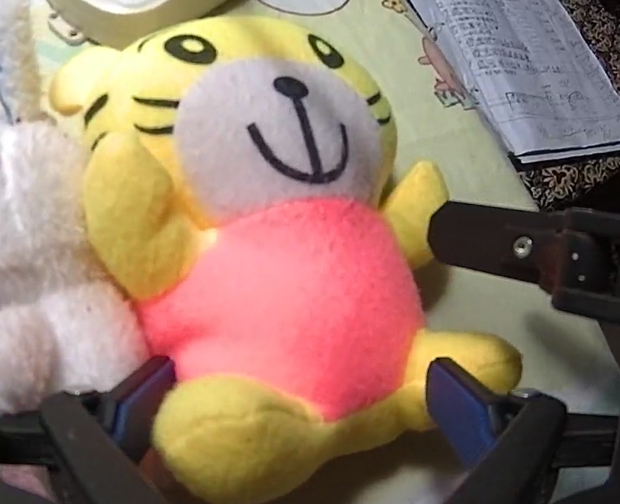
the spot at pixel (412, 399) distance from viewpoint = 17.1 cm
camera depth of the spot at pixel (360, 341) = 15.6 cm
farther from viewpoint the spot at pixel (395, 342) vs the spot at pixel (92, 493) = the spot at pixel (395, 342)
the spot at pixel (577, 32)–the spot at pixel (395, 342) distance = 52.9 cm
